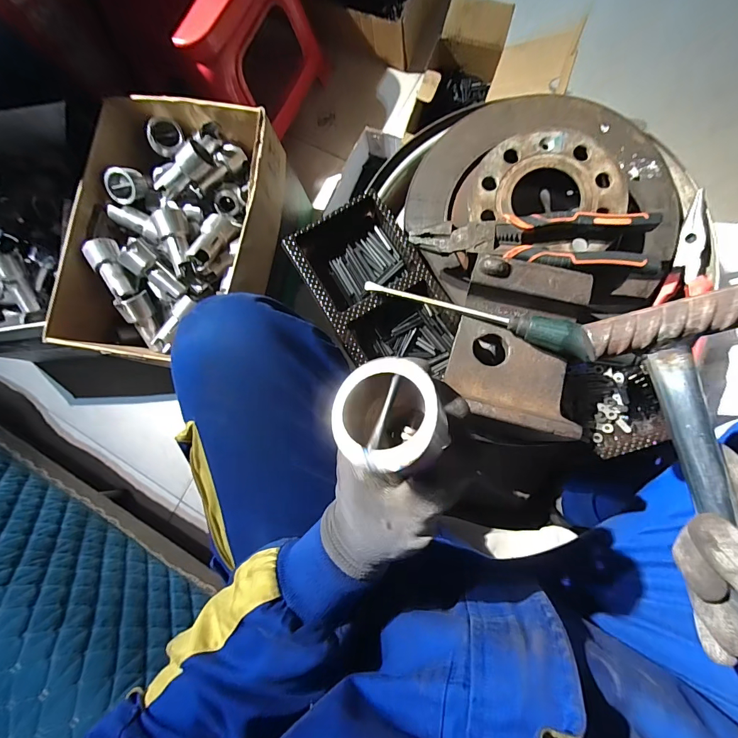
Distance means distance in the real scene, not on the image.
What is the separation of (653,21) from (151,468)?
131.2cm

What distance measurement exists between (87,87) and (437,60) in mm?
580

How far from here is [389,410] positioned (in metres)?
0.17

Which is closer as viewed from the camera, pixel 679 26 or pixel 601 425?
pixel 601 425

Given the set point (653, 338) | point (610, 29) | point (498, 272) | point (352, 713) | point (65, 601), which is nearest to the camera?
point (352, 713)

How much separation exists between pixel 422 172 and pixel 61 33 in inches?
23.09

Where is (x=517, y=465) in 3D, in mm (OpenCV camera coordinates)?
(273, 178, 702)

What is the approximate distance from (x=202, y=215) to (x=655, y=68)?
87.9 cm

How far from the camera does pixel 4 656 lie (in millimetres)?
378

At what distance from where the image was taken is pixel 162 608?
0.50 m

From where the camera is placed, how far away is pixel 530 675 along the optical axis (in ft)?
0.65

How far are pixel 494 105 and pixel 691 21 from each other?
26.30 inches

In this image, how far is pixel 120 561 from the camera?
0.54 meters

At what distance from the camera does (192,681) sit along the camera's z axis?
246 millimetres

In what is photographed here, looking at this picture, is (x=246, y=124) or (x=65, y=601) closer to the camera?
(x=65, y=601)

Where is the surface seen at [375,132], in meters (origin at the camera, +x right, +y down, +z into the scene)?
(0.012, -0.424, 0.684)

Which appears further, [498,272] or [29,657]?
[29,657]

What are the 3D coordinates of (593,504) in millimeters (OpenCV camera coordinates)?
(307, 186, 521)

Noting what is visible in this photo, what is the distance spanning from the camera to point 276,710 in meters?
0.24

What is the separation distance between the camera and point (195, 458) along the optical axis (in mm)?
325

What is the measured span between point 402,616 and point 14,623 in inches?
16.61

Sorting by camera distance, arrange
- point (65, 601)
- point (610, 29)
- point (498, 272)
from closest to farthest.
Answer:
point (498, 272), point (65, 601), point (610, 29)

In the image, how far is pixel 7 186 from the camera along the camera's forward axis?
600 millimetres
